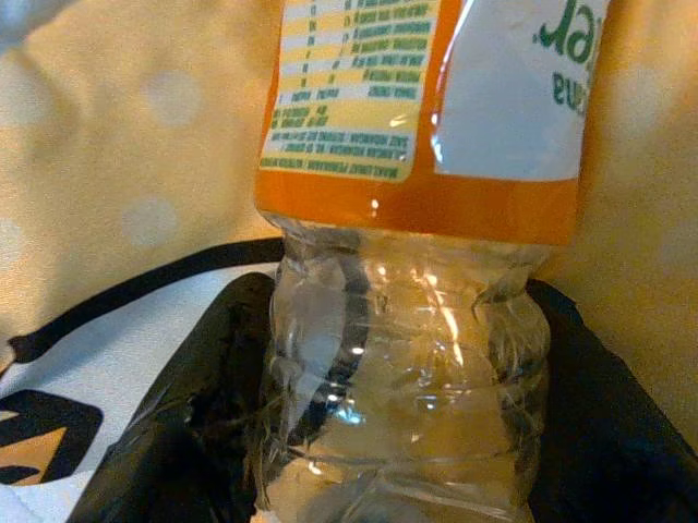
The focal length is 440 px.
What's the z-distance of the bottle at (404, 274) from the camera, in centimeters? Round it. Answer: Approx. 7 cm.
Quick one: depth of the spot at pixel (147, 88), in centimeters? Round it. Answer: Approx. 10 cm.
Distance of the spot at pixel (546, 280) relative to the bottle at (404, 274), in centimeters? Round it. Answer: Approx. 4 cm.
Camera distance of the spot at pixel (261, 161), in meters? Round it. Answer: Approx. 0.07 m.
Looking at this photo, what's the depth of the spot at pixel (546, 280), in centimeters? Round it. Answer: Approx. 9 cm.
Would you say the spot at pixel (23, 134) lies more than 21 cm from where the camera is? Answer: No.
